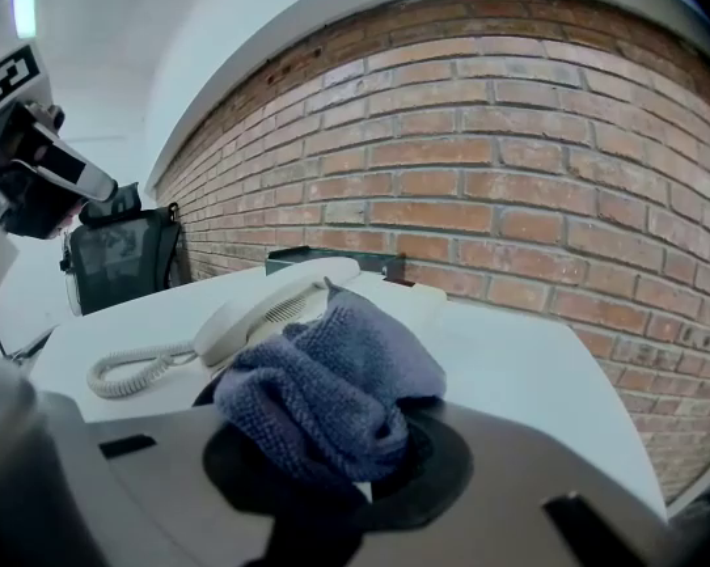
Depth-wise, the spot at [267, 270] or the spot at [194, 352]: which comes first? spot at [194, 352]
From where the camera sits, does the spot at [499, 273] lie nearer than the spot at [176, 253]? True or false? true
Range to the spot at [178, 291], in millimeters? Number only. 372
